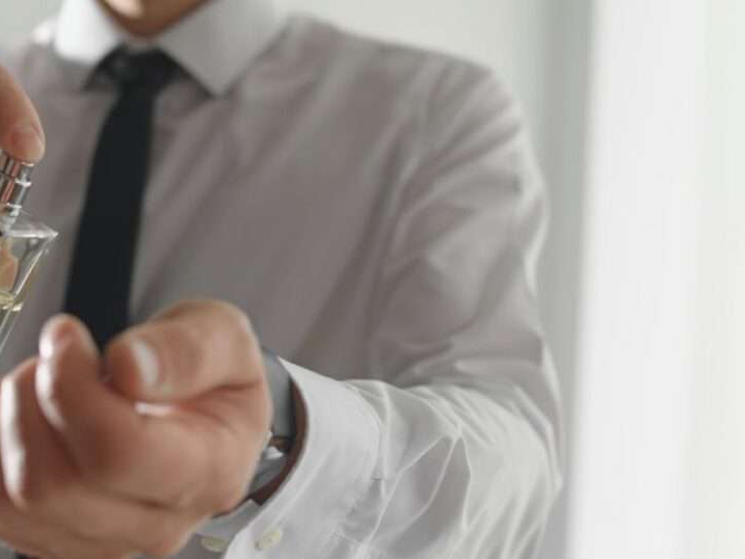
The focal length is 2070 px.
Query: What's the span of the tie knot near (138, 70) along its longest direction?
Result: approx. 4.2 centimeters
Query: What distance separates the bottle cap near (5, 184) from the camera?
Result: approx. 78.5 centimeters
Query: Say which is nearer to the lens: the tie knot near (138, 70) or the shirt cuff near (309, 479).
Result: the shirt cuff
